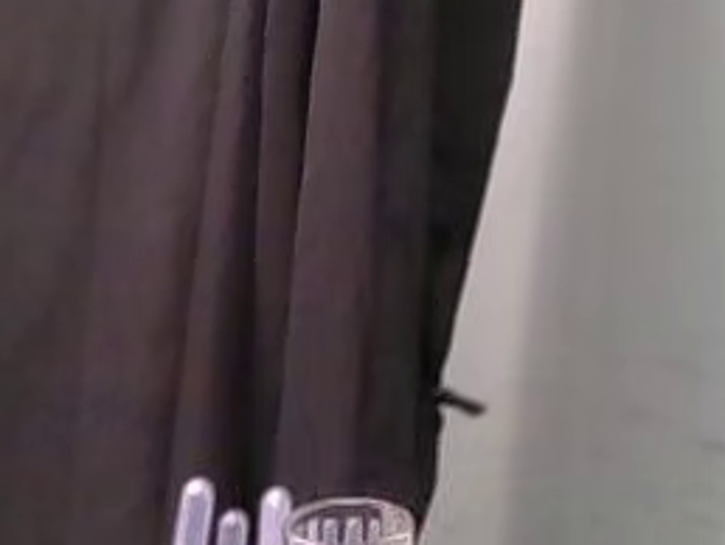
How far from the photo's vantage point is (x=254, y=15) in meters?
1.044

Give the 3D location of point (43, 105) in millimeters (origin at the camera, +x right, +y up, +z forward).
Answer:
(-334, 175, 1131)

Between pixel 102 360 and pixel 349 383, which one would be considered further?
pixel 102 360

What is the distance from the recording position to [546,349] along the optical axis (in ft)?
4.158

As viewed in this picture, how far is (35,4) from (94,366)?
1.254ft

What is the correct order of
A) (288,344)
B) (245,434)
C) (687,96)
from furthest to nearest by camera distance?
(687,96)
(245,434)
(288,344)

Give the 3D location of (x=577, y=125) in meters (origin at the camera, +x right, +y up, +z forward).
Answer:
(0.238, 0.166, 1.251)

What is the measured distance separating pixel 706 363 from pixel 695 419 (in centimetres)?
5.3

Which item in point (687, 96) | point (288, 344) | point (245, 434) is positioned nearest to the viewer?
point (288, 344)

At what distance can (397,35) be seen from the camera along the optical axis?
0.953m

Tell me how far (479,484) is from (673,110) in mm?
532

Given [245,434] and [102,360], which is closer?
[245,434]

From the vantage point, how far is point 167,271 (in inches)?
42.99

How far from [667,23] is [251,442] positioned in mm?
579

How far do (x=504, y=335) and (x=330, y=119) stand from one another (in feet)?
1.709

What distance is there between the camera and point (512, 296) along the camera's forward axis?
53.19 inches

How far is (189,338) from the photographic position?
3.261 feet

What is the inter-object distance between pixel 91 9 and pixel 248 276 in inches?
14.41

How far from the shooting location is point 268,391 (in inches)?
37.63

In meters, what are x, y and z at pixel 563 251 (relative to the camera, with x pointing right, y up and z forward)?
(0.222, 0.024, 1.254)

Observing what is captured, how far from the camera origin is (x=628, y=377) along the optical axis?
44.34 inches

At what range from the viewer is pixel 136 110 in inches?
45.14

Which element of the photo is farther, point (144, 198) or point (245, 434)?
point (144, 198)
